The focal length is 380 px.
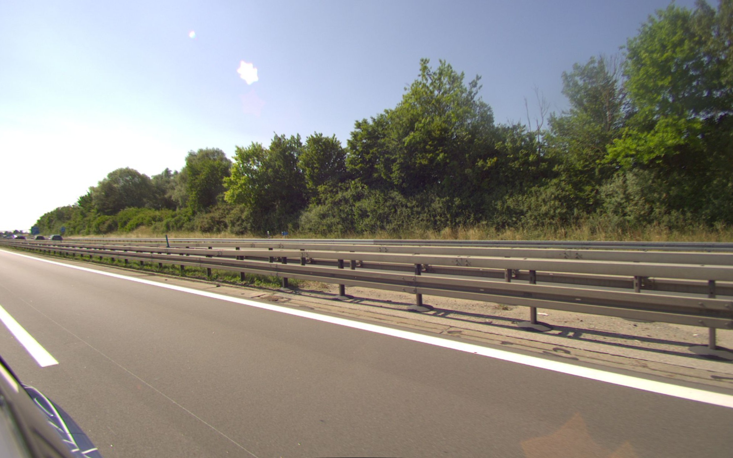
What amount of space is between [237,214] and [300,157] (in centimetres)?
1199

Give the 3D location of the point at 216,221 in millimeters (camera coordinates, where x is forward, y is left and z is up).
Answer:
(49942, 18912, 809)

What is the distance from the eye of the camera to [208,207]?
57.9 meters

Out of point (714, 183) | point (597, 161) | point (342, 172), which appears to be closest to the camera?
point (714, 183)

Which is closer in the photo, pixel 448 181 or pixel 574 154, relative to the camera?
pixel 574 154

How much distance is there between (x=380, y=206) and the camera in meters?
30.5

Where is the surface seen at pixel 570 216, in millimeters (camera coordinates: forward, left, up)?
(21738, -12001, 645)

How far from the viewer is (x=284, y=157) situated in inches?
1585

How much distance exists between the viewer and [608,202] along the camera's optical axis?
67.3 feet

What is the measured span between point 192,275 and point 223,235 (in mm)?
37032

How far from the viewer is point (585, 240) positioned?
65.0ft

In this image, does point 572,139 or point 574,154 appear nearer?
point 574,154

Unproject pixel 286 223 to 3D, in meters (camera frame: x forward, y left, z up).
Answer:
(39.12, 7.60, 0.46)

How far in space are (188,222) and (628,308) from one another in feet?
199

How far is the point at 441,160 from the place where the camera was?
26.3 m

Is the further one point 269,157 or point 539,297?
point 269,157

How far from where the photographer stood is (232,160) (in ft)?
138

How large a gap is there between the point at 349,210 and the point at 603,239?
18.9m

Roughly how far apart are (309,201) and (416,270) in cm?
3713

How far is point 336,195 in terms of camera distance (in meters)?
34.3

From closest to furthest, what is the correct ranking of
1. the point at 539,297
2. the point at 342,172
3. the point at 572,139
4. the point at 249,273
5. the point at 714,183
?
1. the point at 539,297
2. the point at 249,273
3. the point at 714,183
4. the point at 572,139
5. the point at 342,172

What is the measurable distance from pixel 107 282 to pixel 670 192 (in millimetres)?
25515

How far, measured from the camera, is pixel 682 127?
17474 millimetres
